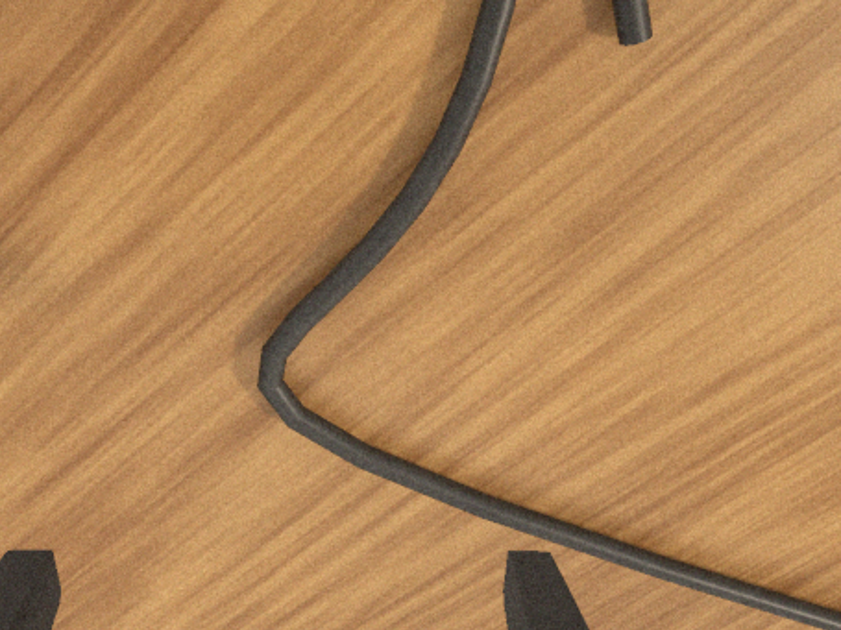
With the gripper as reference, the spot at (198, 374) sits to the left.
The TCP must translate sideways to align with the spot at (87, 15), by 0.031 meters to the left.
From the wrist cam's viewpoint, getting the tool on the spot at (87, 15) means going up.
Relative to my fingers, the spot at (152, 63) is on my left.
